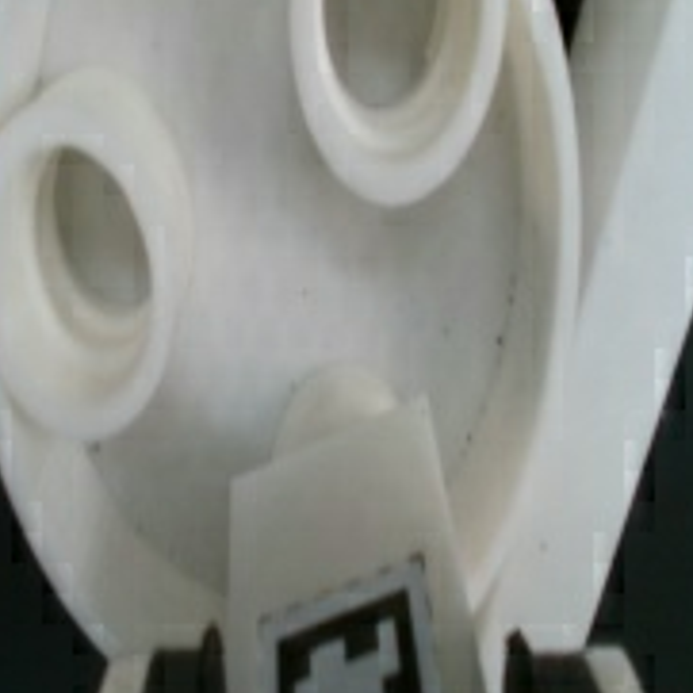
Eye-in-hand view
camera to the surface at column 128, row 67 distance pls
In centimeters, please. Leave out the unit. 11.2
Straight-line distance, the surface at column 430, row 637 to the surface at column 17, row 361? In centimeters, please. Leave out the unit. 7.5
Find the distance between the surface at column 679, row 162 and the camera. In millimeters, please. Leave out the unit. 106
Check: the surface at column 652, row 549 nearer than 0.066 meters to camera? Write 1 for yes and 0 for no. 0
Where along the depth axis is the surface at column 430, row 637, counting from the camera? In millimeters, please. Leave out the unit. 72
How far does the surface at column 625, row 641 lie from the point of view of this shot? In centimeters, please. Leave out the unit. 16.0
